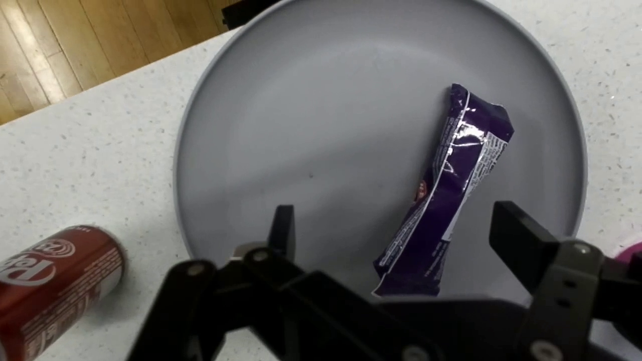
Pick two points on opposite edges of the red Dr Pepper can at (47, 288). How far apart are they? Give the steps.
Physical size ≈ 5.3 cm
Edge pixels: (17, 254), (76, 320)
Size in the image = √((76 - 17)² + (320 - 254)²) = 89 px
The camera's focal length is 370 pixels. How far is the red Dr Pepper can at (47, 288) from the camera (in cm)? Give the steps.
Distance from the camera = focal length × physical size / size in the image = 370 × 5.3 / 89 = 22.0 cm
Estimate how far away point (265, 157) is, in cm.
25.0
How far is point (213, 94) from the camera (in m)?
0.233
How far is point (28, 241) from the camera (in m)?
0.278
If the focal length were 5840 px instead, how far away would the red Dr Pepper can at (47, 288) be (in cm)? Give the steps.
Distance from the camera = focal length × physical size / size in the image = 5840 × 5.3 / 89 = 347.8 cm
